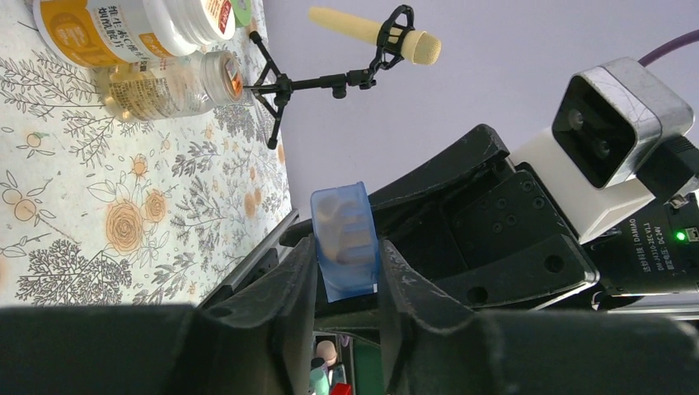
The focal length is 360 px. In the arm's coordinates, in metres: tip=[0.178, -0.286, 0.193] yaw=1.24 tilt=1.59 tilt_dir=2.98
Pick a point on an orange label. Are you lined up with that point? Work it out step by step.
Orange label: pixel (66, 18)
Where the gripper would land if it went straight down: left of the picture
Gap right in the picture ≈ -0.081 m, ignoring height (the point only appears right of the landing spot because of the viewpoint)
Gap up in the picture ≈ 0.131 m
Picture right, in the arm's axes = (cos(yaw), sin(yaw)) = (cos(1.24), sin(1.24)) = (0.325, 0.946)
Picture up, in the arm's axes = (-sin(yaw), cos(yaw)) = (-0.946, 0.325)
Move = gap right · picture right + gap up · picture up = -0.081 · (0.325, 0.946) + 0.131 · (-0.946, 0.325) = (-0.150, -0.034) m
Goal = tip + move = (0.178, -0.286) + (-0.150, -0.034) = (0.028, -0.320) m
Distance to move = √((-0.150)² + (-0.034)²) = 0.154 m
Lined up (within 0.02 m)? 0.154 ≥ 0.02, so no
